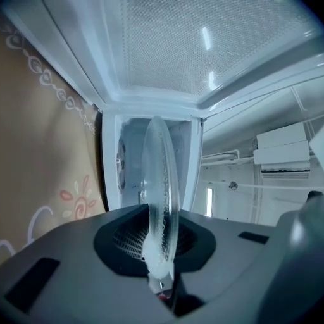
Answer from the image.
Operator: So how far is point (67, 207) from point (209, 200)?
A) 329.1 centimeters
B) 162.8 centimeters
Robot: A)
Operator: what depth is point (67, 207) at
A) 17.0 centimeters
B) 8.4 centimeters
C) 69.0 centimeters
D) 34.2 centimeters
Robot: B)
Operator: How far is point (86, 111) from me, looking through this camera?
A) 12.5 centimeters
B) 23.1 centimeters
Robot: A)
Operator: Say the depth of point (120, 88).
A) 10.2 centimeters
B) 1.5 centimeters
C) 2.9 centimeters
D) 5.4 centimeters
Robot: A)
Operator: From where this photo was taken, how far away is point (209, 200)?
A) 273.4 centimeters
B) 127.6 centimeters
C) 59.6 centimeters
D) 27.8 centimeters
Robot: A)
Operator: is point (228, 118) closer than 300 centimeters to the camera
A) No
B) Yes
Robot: B)
